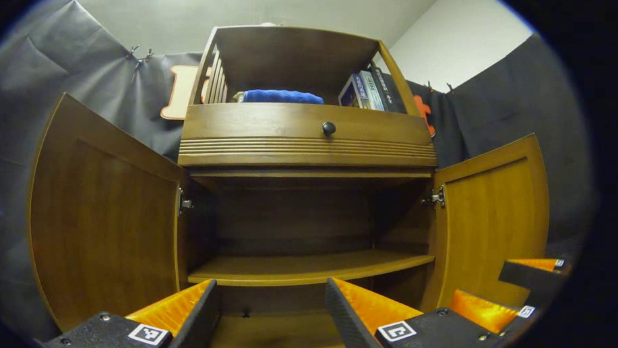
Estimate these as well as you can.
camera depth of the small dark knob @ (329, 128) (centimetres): 38.6
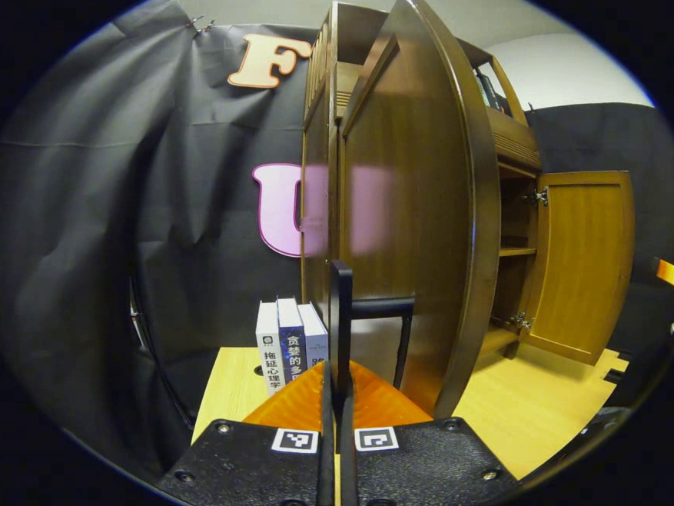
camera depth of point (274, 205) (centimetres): 64.5
